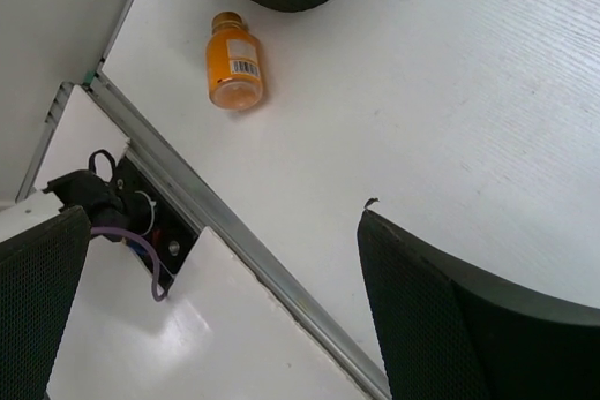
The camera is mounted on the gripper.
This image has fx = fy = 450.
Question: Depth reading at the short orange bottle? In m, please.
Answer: The short orange bottle lies at roughly 0.501 m from the camera.

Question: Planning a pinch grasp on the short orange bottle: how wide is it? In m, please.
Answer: A gripper closing on the short orange bottle needs an opening of about 0.063 m.

